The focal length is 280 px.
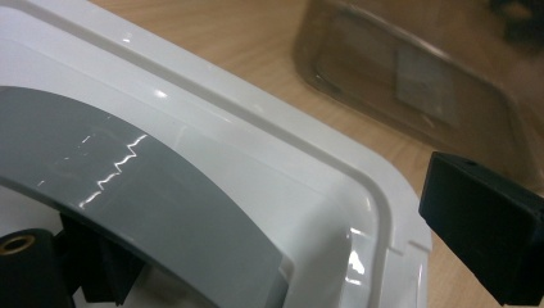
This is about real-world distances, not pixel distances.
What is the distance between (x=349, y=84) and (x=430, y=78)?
8.4cm

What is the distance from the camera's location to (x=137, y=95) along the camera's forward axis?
12.5cm

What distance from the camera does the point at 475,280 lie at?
13.3 cm

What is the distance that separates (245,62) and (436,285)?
6.01 inches

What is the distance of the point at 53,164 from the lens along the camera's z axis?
6.1 centimetres

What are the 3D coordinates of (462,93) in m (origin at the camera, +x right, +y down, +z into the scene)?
(0.156, -0.050, 0.226)

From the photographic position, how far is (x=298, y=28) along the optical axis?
0.205 metres

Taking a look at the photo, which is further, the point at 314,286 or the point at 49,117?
the point at 314,286

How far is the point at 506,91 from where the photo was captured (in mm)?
250

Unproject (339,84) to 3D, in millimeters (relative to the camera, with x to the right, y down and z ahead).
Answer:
(45, -47, 185)

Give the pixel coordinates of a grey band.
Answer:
(148, 186)

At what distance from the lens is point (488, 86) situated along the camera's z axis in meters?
0.246

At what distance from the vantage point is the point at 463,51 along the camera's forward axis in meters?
0.269

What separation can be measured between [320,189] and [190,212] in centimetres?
7.1

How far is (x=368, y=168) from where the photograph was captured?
0.141m

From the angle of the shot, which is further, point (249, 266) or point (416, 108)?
point (416, 108)

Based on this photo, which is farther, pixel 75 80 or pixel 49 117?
pixel 75 80

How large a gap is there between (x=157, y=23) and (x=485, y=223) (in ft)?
0.591
